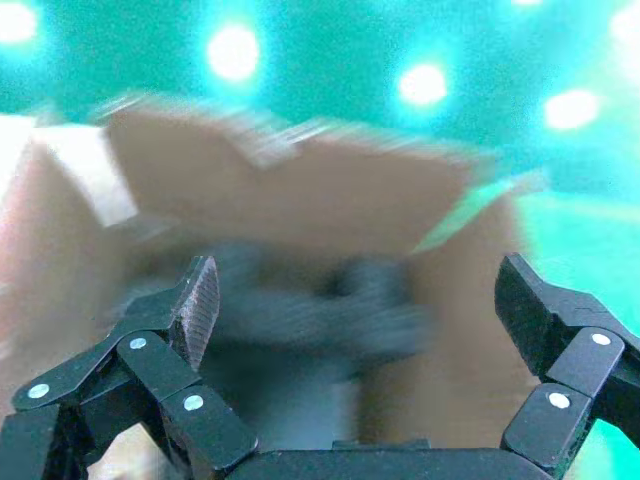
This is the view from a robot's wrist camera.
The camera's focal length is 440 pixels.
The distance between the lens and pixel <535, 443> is 7.3 centimetres.
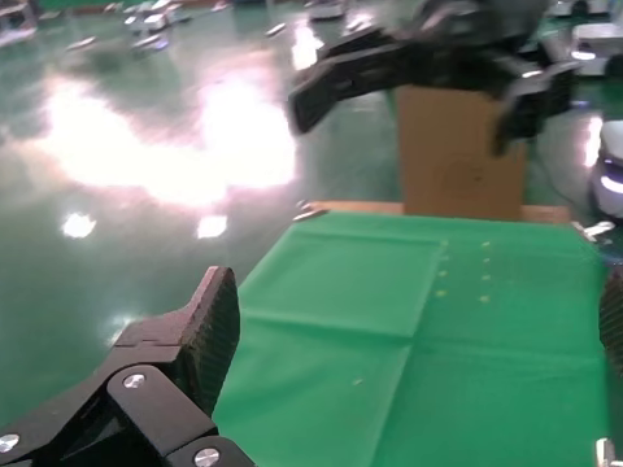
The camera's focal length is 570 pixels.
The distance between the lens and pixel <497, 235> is 98.9 centimetres.
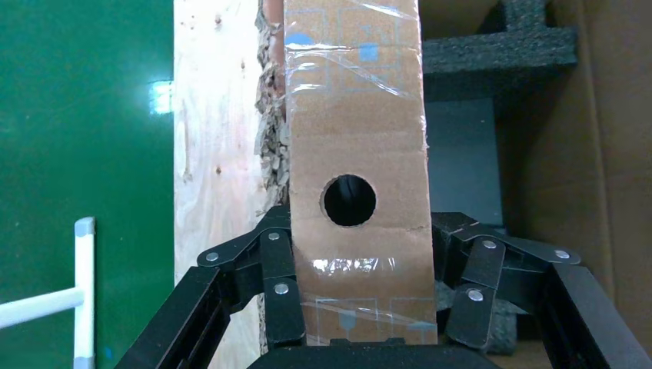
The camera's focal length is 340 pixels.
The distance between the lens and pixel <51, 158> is 102.9 centimetres.
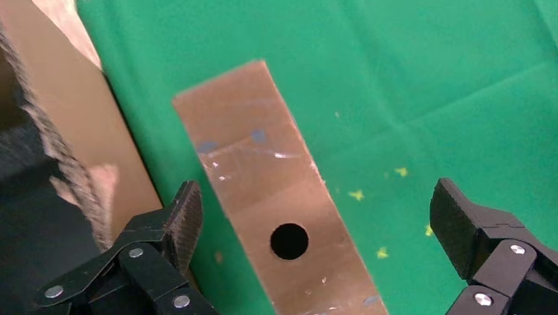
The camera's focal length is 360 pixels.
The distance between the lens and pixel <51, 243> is 41.5 centimetres.
